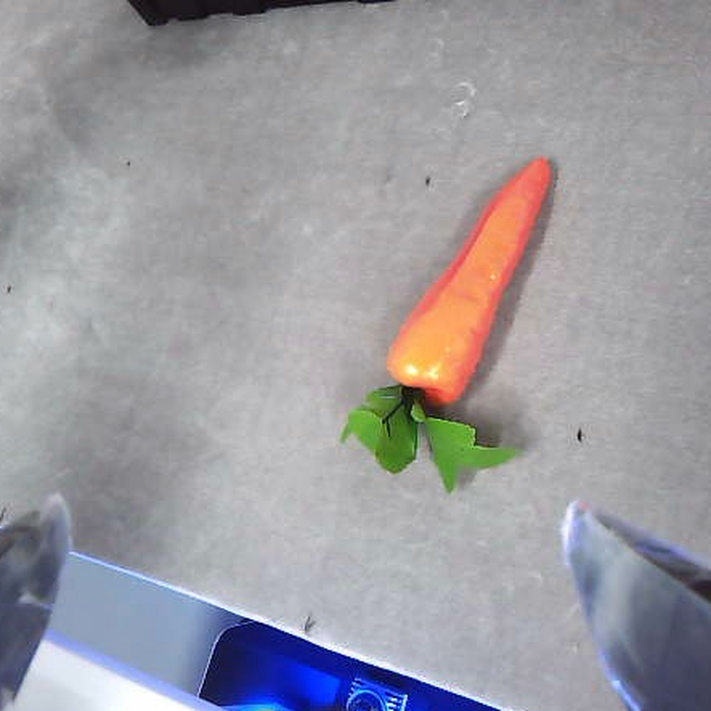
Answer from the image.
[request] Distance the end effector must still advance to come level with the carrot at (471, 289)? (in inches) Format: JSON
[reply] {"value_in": 9.1}
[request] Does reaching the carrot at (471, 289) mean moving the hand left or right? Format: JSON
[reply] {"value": "right"}
